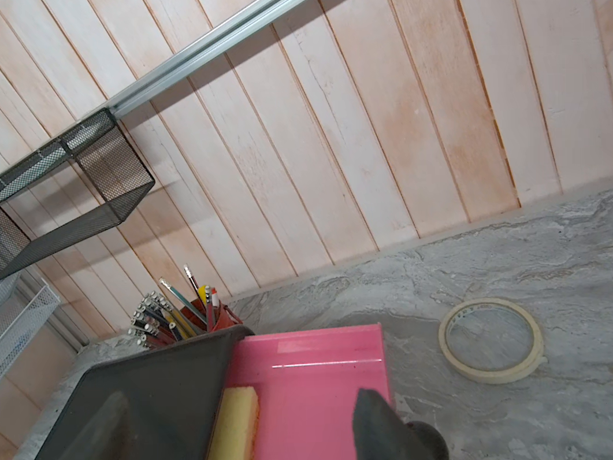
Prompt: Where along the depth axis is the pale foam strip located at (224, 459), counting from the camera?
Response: 28 centimeters

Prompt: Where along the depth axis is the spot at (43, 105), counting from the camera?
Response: 59 centimeters

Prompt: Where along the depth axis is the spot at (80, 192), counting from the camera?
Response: 67 centimeters

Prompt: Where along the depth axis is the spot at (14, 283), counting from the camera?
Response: 70 centimeters

